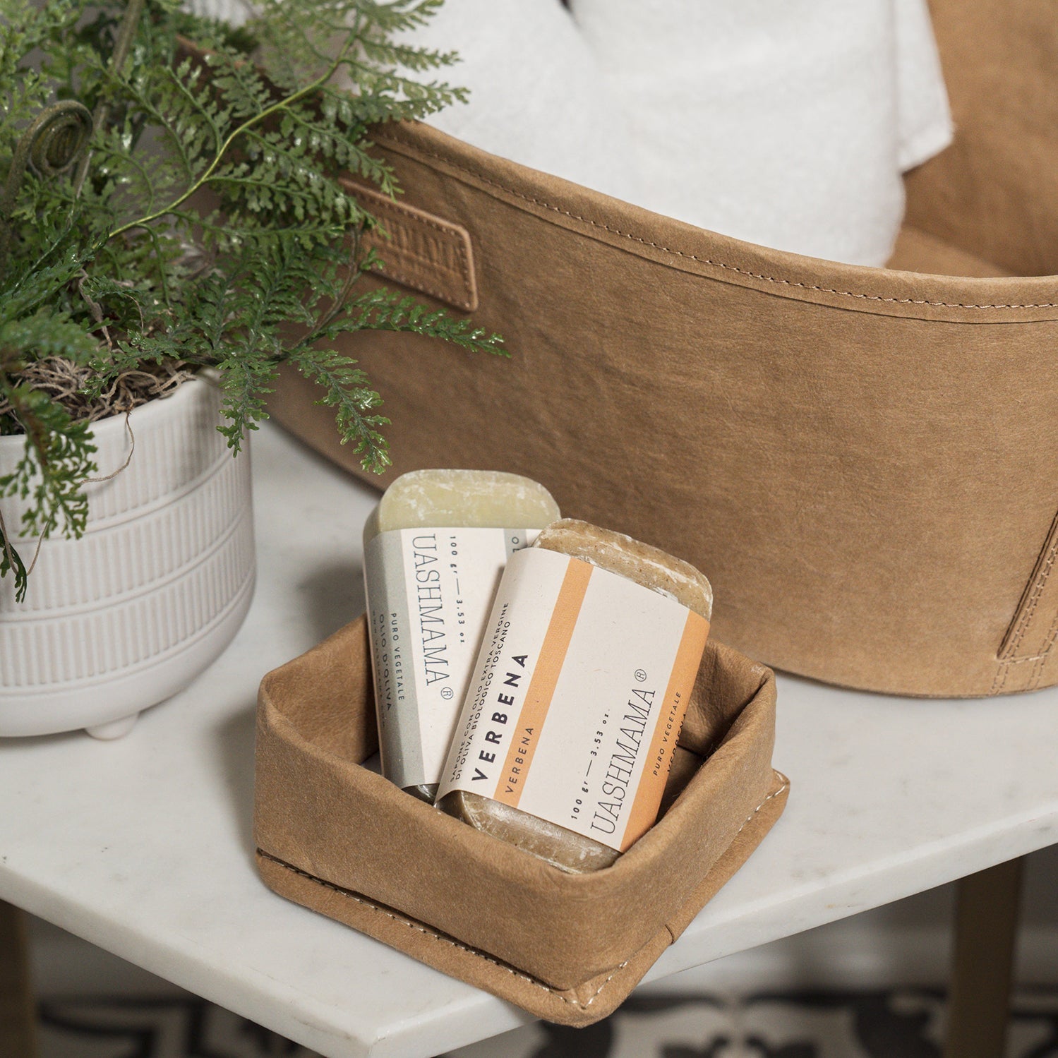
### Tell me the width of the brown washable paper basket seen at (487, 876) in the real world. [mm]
104 millimetres.

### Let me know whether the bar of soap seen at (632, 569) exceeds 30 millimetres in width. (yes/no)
Yes.

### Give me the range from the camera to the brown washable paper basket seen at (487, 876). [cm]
46.0 centimetres.

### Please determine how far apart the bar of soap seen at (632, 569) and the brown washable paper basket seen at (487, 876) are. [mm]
101 millimetres.

